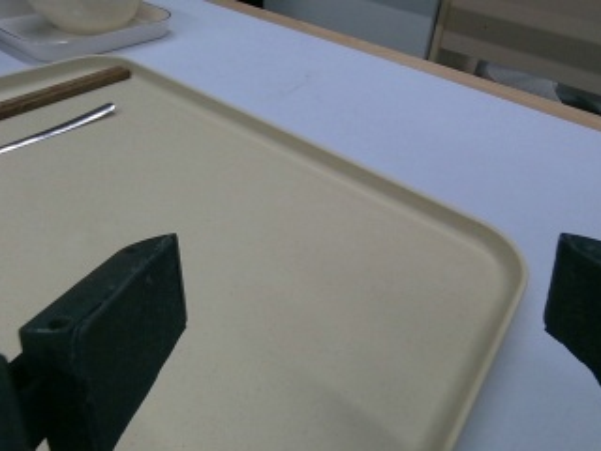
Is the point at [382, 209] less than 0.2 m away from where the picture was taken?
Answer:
nope
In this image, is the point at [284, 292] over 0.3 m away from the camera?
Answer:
nope
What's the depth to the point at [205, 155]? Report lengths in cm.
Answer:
27.3 cm or so.
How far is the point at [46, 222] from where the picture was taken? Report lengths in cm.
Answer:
The depth is 22.1 cm.
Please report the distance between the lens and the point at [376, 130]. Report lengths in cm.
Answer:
It's roughly 31.4 cm from the lens.
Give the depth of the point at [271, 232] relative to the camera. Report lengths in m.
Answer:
Somewhere near 0.221 m.
